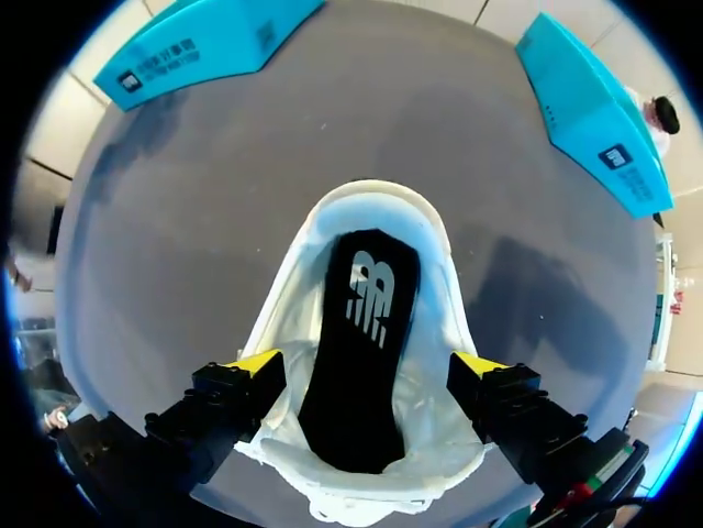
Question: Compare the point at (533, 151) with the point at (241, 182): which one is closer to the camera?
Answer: The point at (241, 182)

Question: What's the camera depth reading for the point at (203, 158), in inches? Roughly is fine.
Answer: 7 inches

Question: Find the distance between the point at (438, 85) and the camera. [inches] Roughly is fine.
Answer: 8 inches

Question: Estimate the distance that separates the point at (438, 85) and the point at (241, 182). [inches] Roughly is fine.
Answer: 10 inches

